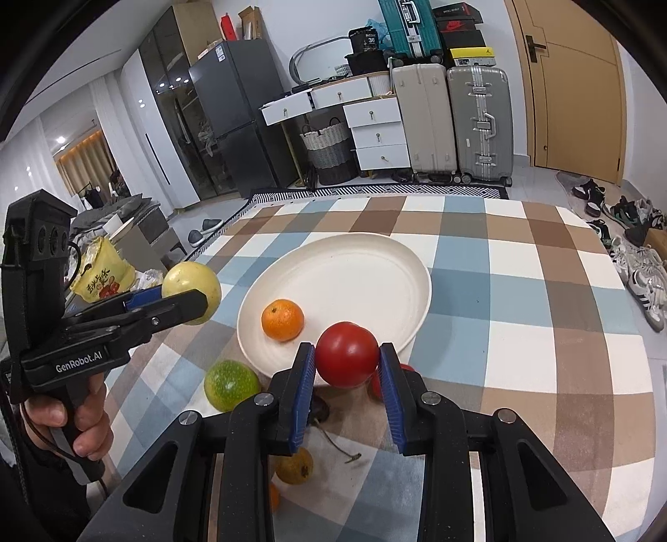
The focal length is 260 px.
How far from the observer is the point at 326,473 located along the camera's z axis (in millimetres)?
164

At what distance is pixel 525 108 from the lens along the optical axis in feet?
4.134

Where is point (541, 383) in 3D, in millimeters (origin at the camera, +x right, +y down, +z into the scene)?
(170, 83, 164)

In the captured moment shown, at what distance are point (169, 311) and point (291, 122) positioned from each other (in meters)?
2.298

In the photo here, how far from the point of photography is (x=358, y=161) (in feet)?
6.298

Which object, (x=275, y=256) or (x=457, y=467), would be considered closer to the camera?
(x=457, y=467)

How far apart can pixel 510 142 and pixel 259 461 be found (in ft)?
5.902

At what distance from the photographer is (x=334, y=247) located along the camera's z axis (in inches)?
13.95

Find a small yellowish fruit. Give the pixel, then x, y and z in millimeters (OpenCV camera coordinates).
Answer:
[295,466], at (-37, 129, 151)

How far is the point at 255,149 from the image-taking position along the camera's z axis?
6.289ft

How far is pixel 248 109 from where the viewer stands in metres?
1.619

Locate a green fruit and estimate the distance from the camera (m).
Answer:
[231,385], 0.195 m

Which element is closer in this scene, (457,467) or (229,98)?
(457,467)

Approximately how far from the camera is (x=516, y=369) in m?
0.183

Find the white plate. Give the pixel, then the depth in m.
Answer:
[375, 267], 0.318 m

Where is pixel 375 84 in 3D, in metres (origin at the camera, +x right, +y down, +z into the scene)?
(0.188, -1.321, 1.255)

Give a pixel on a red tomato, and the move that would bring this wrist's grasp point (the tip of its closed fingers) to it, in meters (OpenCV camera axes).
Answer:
(347, 353), offset (0.000, -0.006, -0.011)

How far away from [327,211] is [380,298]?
0.272 metres

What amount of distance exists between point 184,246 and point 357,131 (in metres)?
1.798

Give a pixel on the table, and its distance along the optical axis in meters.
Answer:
(521,292), 0.237 meters

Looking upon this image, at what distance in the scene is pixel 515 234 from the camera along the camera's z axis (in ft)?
1.002

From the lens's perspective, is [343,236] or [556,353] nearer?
[556,353]
